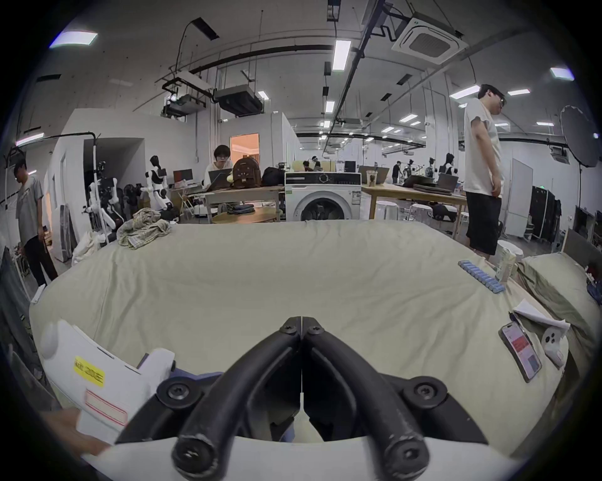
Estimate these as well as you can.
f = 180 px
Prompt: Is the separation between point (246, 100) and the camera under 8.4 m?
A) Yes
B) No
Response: A

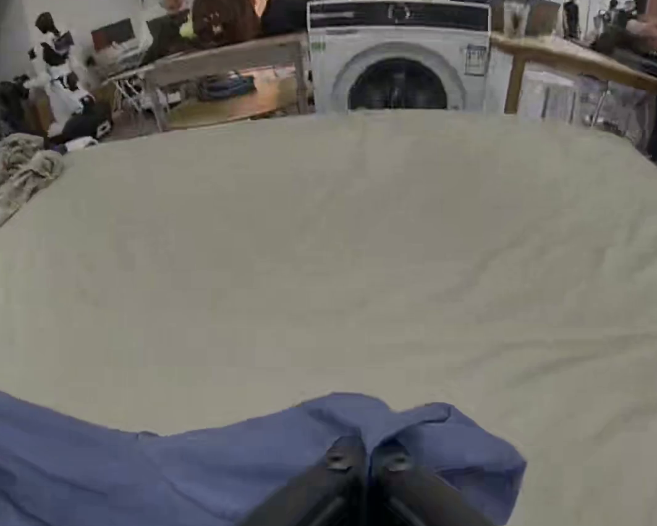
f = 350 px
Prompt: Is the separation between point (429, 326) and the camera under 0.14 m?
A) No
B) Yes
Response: A

